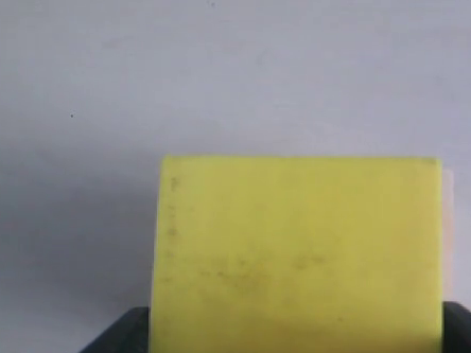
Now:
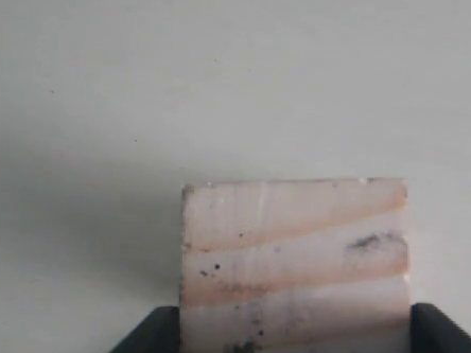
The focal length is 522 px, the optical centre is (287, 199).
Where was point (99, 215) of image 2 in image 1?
[31, 217]
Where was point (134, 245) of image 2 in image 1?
[79, 252]
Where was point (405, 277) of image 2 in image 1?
moved
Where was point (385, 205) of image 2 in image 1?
moved
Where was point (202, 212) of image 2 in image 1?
moved
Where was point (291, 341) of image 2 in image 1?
on the gripper
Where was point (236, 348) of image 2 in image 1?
moved
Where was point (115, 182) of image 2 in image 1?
[48, 171]
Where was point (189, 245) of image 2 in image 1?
moved
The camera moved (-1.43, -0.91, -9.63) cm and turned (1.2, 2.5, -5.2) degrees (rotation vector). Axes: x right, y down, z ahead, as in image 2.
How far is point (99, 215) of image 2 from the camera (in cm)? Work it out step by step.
Same point in image 1: (31, 217)
Lens distortion: small
With the camera's turn undone = (31, 217) rotated by (-1.2, -2.5, 5.2) degrees = (1, 204)
Shift in x = 1 − 99 = -98 px
Pixels from centre = 1 − 287 = -286 px
Depth = (focal length × move right − pixels from centre × move ahead) / shift = (522 × (-1.43) − (-286) × (-9.63)) / (-98) = (-746.46 − 2754.18) / (-98) = -3500.64 / (-98) = 35.7 cm
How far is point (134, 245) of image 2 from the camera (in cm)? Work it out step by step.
Same point in image 1: (79, 252)
Lens distortion: small
With the camera's turn undone = (79, 252) rotated by (-1.2, -2.5, 5.2) degrees = (47, 244)
Shift in x = 47 − 134 = -87 px
Pixels from centre = 47 − 287 = -240 px
Depth = (focal length × move right − pixels from centre × move ahead) / shift = (522 × (-1.43) − (-240) × (-9.63)) / (-87) = (-746.46 − 2311.2) / (-87) = -3057.66 / (-87) = 35.1 cm
